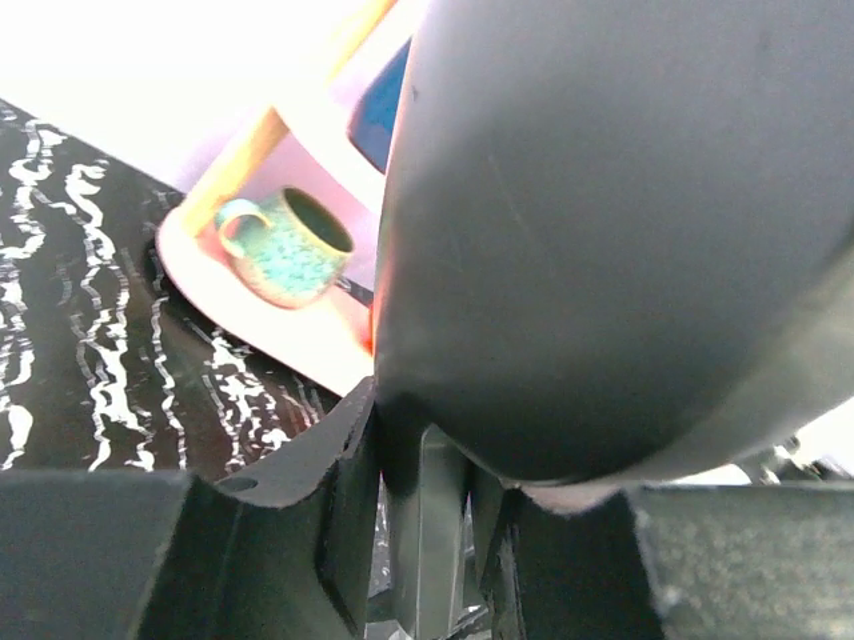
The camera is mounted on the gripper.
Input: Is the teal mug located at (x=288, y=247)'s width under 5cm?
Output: No
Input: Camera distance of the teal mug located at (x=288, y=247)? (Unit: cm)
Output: Roughly 45.9cm
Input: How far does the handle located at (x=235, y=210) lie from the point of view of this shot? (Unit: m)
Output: Roughly 0.430m
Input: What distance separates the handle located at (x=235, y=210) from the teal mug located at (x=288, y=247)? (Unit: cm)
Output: Roughly 5.4cm
